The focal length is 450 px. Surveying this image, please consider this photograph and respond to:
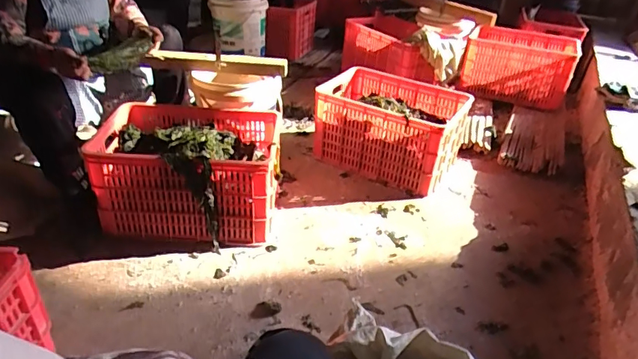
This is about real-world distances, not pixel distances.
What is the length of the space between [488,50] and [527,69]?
0.230 meters

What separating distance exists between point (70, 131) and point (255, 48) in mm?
1332

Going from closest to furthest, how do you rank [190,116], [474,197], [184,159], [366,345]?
[366,345] < [184,159] < [190,116] < [474,197]

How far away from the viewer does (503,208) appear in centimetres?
170.0

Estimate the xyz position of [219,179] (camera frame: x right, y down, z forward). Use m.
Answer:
(-0.285, 0.001, 1.298)

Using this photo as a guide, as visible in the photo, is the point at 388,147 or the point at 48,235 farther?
the point at 388,147

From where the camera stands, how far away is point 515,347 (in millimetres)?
1138

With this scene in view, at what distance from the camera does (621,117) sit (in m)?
1.854

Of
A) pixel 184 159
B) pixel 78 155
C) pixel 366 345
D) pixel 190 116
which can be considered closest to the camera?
pixel 366 345

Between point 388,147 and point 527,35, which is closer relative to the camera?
point 388,147

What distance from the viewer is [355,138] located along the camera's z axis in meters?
1.765

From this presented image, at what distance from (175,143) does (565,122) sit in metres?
1.897

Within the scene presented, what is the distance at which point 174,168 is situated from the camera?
4.121 ft

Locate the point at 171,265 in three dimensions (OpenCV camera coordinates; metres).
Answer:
(-0.433, 0.253, 1.330)

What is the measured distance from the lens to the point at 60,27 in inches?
55.97

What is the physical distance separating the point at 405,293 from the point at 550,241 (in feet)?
1.988

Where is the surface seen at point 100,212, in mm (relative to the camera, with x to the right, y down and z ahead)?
(-664, 100, 1376)

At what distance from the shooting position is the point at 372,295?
128.6cm

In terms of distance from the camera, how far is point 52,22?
1.388 metres

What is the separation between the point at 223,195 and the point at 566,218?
122.3cm

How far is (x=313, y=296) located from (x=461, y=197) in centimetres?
79.2

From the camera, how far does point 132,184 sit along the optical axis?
1.303 metres

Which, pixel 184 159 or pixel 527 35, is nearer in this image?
pixel 184 159
